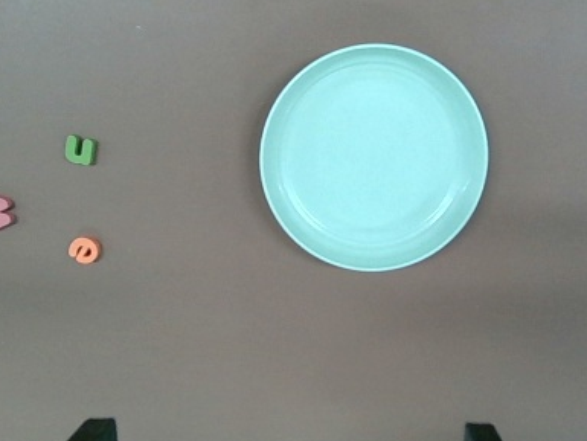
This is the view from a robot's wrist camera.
- estimated 3D distance, point (339,330) to point (48,249): 11.3 inches
- point (238,110) / point (523,423) distance: 16.7 inches
- point (238,110) depth (from camera): 20.9 inches
- nearer of point (136,395) and point (308,22): point (308,22)
- straight-line distance point (308,22) to point (136,395): 15.8 inches
